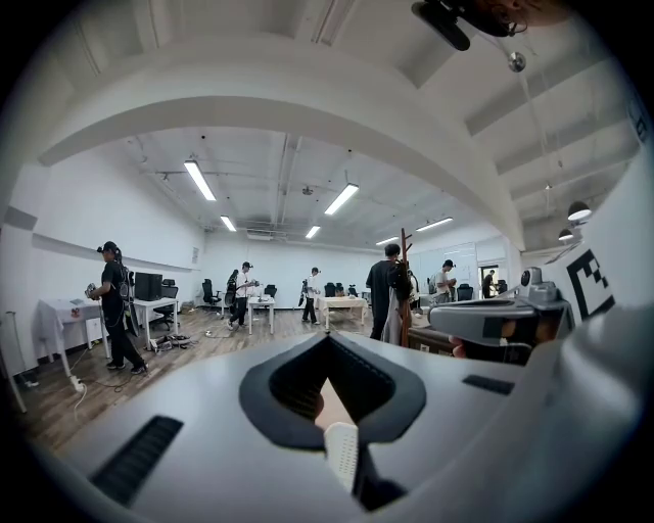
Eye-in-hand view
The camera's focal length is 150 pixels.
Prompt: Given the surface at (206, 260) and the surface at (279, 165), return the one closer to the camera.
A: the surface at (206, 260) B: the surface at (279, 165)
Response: B

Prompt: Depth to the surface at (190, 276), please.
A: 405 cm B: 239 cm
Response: A

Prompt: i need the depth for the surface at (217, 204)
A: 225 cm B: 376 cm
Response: B

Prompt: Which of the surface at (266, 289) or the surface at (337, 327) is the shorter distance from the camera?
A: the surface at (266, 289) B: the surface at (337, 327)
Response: B

